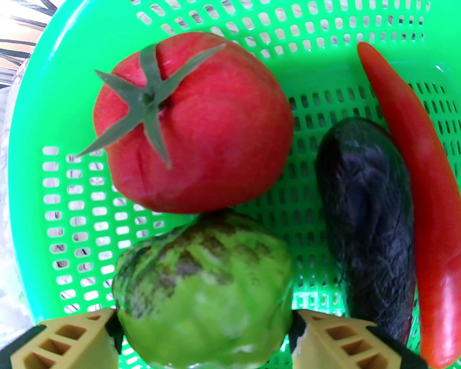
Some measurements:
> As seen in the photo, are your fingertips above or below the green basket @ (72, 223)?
The fingertips appear below the green basket @ (72, 223) in the photo.
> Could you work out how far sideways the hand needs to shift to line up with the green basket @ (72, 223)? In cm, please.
7.6 centimetres left to line up with the green basket @ (72, 223).
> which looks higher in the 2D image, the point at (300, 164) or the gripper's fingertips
In the 2D image, the point at (300, 164) appears higher than the gripper's fingertips.
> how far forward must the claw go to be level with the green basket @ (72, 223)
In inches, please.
Roughly 1.4 inches.
